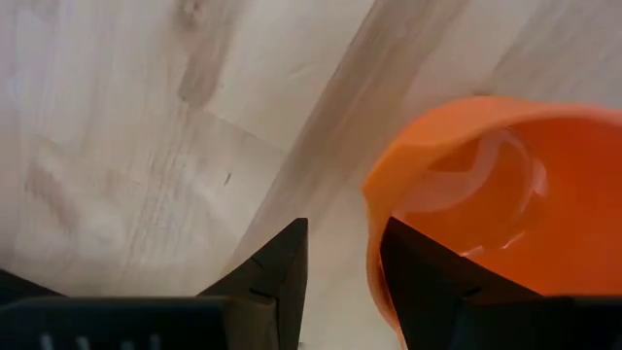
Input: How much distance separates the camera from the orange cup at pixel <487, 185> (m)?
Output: The camera is 0.125 m from the orange cup at pixel <487, 185>.
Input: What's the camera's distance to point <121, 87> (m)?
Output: Estimated at 0.119 m.
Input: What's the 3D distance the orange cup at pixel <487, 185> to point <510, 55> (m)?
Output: Roughly 0.048 m.
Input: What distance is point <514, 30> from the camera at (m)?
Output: About 0.104 m from the camera.
